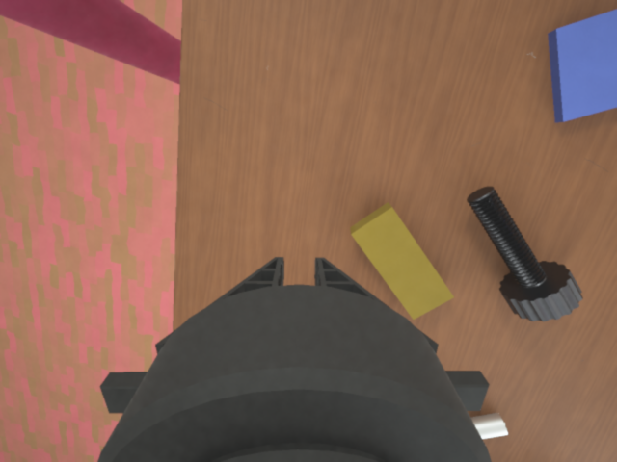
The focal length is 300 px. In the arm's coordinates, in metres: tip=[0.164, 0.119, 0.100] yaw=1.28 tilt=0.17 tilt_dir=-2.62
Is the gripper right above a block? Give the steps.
Block: at (400, 261)
Going straight down, the gripper lands at: (314, 220)
Gap right in the picture ~ 0.072 m
Gap up in the picture ~ -0.027 m
Picture right, in the arm's axes = (cos(yaw), sin(yaw)) = (cos(1.28), sin(1.28)) = (0.287, 0.958)
Picture up, in the arm's axes = (-sin(yaw), cos(yaw)) = (-0.958, 0.287)
Move = gap right * picture right + gap up * picture up = 0.072 * (0.287, 0.958) + (-0.027) * (-0.958, 0.287) = (0.047, 0.061) m
Goal = tip + move = (0.164, 0.119) + (0.047, 0.061) = (0.211, 0.180) m
Distance to move = sqrt(0.047**2 + 0.061**2) = 0.077 m
Lined up (within 0.02 m)? 0.077 >= 0.02, so no
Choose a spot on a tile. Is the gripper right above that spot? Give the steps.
Tile: at (584, 66)
Going straight down, the gripper lands at: (314, 220)
Gap right in the picture ~ 0.183 m
Gap up in the picture ~ 0.117 m
Picture right, in the arm's axes = (cos(yaw), sin(yaw)) = (cos(1.28), sin(1.28)) = (0.287, 0.958)
Picture up, in the arm's axes = (-sin(yaw), cos(yaw)) = (-0.958, 0.287)
Move = gap right * picture right + gap up * picture up = 0.183 * (0.287, 0.958) + 0.117 * (-0.958, 0.287) = (-0.060, 0.209) m
Goal = tip + move = (0.164, 0.119) + (-0.060, 0.209) = (0.104, 0.328) m
Distance to move = sqrt((-0.060)**2 + 0.209**2) = 0.217 m
Lined up (within 0.02 m)? 0.217 >= 0.02, so no
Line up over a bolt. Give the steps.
Bolt: at (531, 282)
Going straight down, the gripper lands at: (314, 220)
Gap right in the picture ~ 0.167 m
Gap up in the picture ~ -0.034 m
Picture right, in the arm's axes = (cos(yaw), sin(yaw)) = (cos(1.28), sin(1.28)) = (0.287, 0.958)
Picture up, in the arm's axes = (-sin(yaw), cos(yaw)) = (-0.958, 0.287)
Move = gap right * picture right + gap up * picture up = 0.167 * (0.287, 0.958) + (-0.034) * (-0.958, 0.287) = (0.081, 0.150) m
Goal = tip + move = (0.164, 0.119) + (0.081, 0.150) = (0.245, 0.269) m
Distance to move = sqrt(0.081**2 + 0.150**2) = 0.170 m
Already lined up (within 0.02 m)? 0.170 >= 0.02, so no
